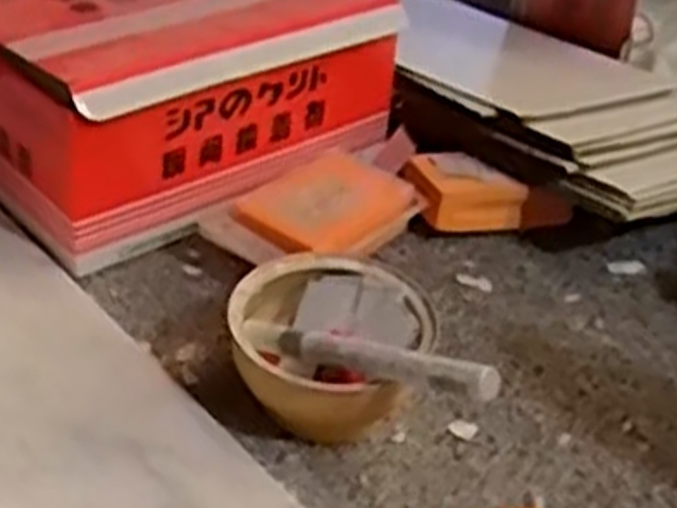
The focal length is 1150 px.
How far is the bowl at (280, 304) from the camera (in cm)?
57.2
